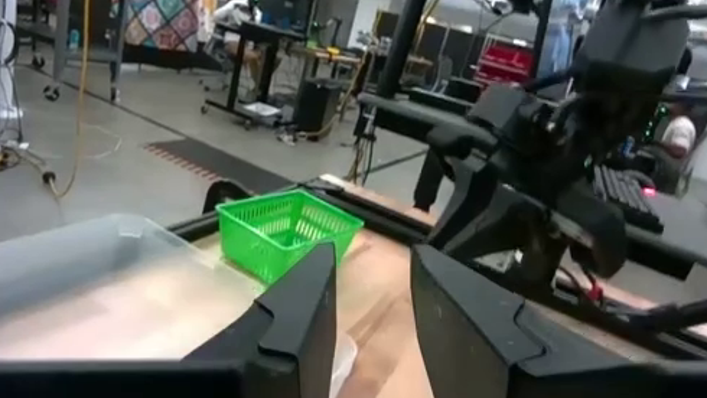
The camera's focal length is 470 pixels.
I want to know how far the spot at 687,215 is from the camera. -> roughly 1.10 meters
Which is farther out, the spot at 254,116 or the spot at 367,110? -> the spot at 254,116
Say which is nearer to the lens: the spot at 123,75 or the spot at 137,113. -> the spot at 137,113
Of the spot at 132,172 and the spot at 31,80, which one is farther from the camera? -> the spot at 31,80
